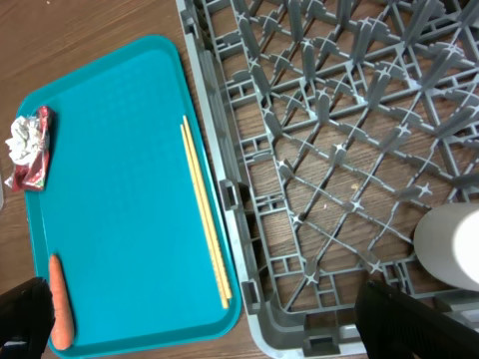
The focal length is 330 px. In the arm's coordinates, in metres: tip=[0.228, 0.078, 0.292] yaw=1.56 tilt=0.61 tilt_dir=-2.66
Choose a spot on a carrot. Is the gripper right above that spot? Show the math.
Carrot: at (62, 334)
Where the gripper would land: (286, 233)
Error right in the picture ≈ -0.301 m
Error up in the picture ≈ -0.147 m
Picture right, in the arm's axes = (cos(yaw), sin(yaw)) = (cos(1.56), sin(1.56)) = (0.011, 1.000)
Picture up, in the arm's axes = (-sin(yaw), cos(yaw)) = (-1.000, 0.011)
Move = error right × picture right + error up × picture up = -0.301 × (0.011, 1.000) + (-0.147) × (-1.000, 0.011) = (0.144, -0.303) m
New position = tip + move = (0.228, 0.078) + (0.144, -0.303) = (0.372, -0.225) m
Distance to move = √(0.144² + (-0.303)²) = 0.335 m
Lined up (within 0.02 m)? 0.335 ≥ 0.02, so no
